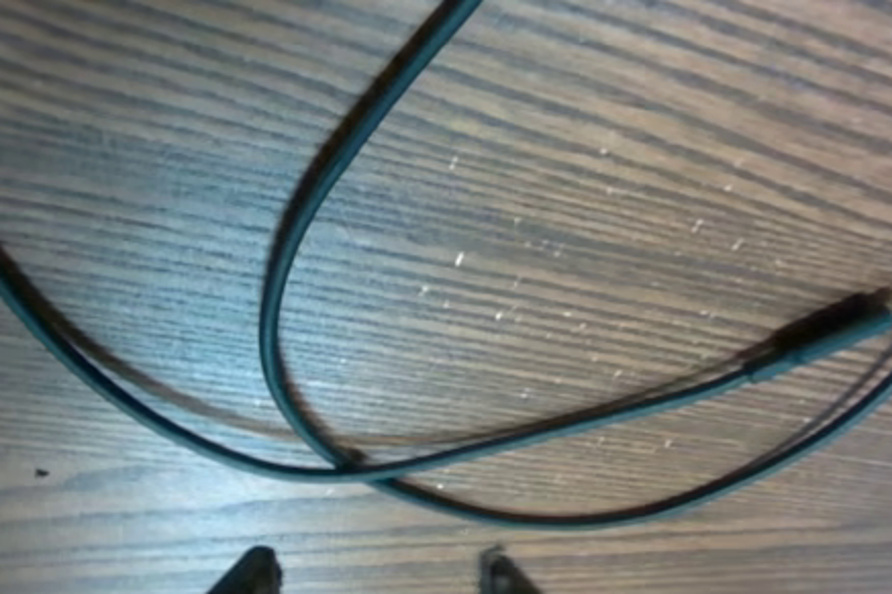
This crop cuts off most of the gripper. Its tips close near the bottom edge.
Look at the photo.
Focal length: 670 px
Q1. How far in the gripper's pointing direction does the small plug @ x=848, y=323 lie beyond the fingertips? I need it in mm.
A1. 85 millimeters

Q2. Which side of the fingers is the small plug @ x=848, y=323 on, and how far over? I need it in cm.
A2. Right: 12.0 centimeters

